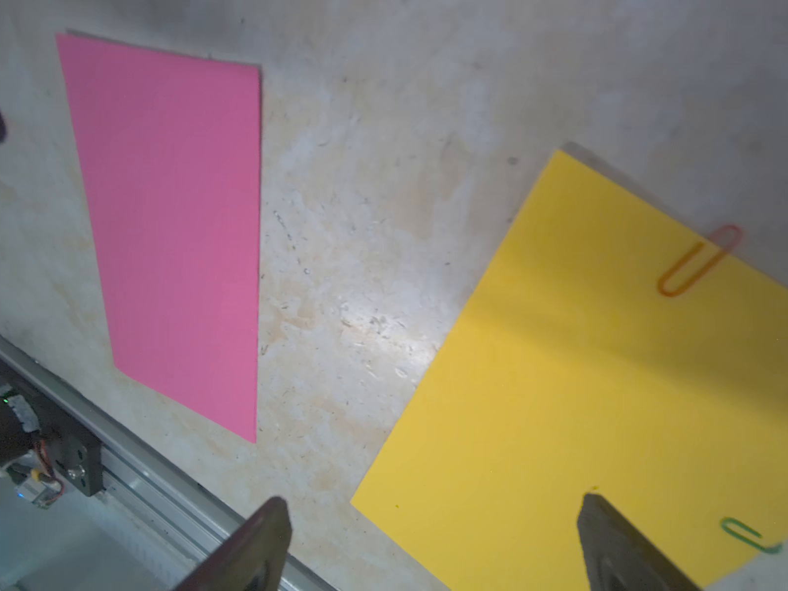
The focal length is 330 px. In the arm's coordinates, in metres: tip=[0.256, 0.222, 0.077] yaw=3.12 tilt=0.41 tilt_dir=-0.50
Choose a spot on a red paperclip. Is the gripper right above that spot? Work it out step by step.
Red paperclip: pixel (698, 261)
Where the gripper would land: (489, 392)
Gap right in the picture ≈ 0.070 m
Gap up in the picture ≈ 0.062 m
Picture right, in the arm's axes = (cos(yaw), sin(yaw)) = (cos(3.12), sin(3.12)) = (-1.000, 0.022)
Picture up, in the arm's axes = (-sin(yaw), cos(yaw)) = (-0.022, -1.000)
Move = gap right · picture right + gap up · picture up = 0.070 · (-1.000, 0.022) + 0.062 · (-0.022, -1.000) = (-0.071, -0.060) m
New position = tip + move = (0.256, 0.222) + (-0.071, -0.060) = (0.185, 0.162) m
Distance to move = √((-0.071)² + (-0.060)²) = 0.093 m
Lined up (within 0.02 m)? 0.093 ≥ 0.02, so no
